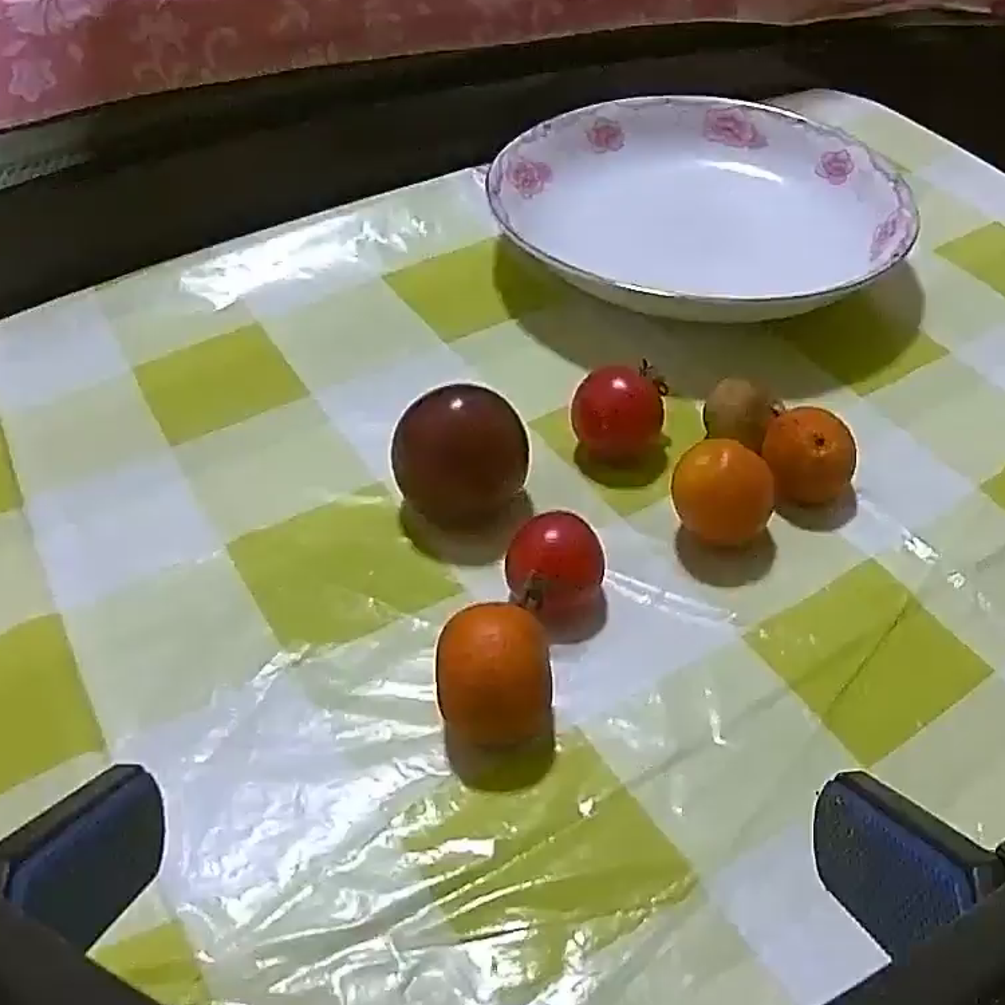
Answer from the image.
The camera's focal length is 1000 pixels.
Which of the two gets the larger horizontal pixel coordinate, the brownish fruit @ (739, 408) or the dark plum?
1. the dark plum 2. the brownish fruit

2.

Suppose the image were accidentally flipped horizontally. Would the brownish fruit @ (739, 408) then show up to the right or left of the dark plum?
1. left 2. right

1.

